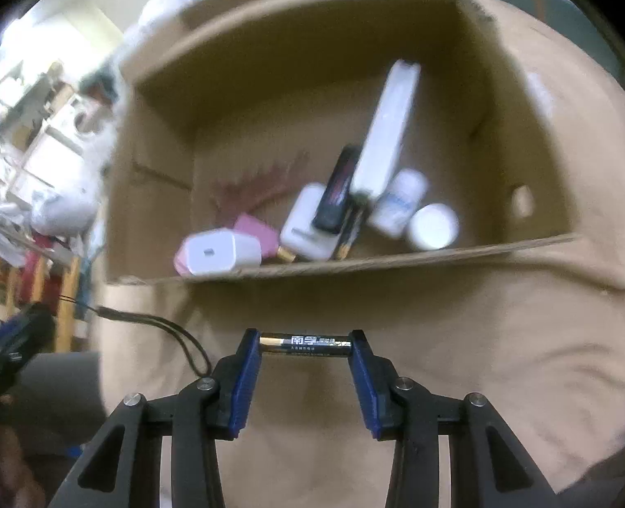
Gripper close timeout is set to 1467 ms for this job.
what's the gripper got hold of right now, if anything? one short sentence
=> It's holding a black and gold battery between its two fingers.
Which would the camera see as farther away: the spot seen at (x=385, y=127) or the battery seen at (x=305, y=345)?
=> The spot seen at (x=385, y=127)
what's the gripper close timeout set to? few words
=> 1467 ms
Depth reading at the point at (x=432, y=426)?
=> About 5.0 centimetres
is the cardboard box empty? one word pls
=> No
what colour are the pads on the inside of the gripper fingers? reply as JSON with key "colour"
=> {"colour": "blue"}
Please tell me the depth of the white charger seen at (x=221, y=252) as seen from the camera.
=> About 17.1 centimetres
